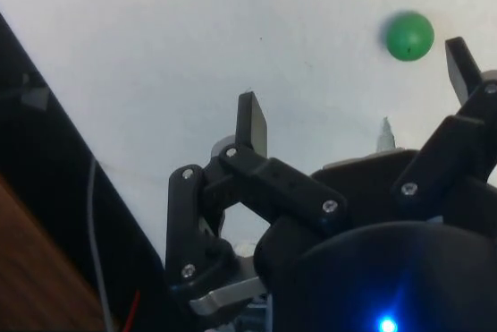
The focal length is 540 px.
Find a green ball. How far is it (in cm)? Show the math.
Position in the image: (411, 31)
Endpoints: (410, 12), (410, 60)
Apparent size = 60 - 12 = 48 px
True size ≈ 4.2 cm
Depth = focal length × true size / apparent size = 540 × 4.2 / 48 = 47.2 cm
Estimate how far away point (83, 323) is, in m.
1.093
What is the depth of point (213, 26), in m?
0.543
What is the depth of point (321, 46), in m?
0.545
